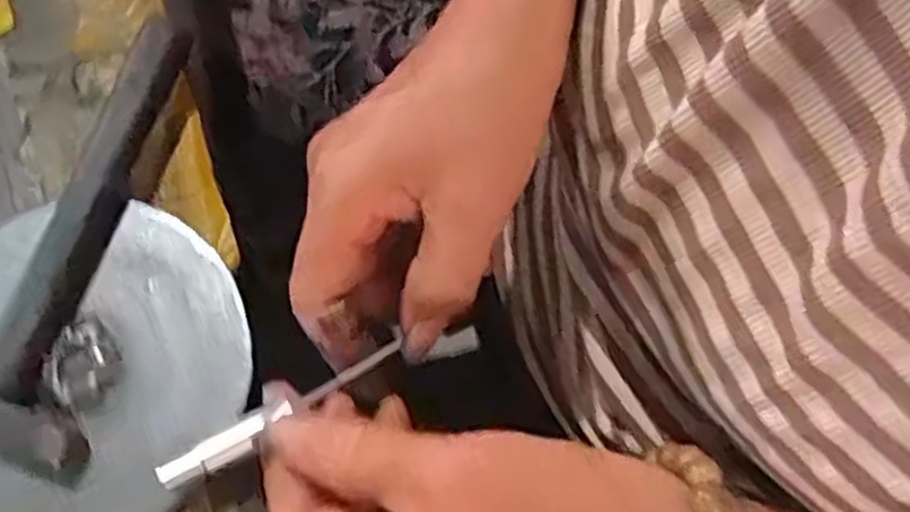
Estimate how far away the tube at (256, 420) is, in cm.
29.4
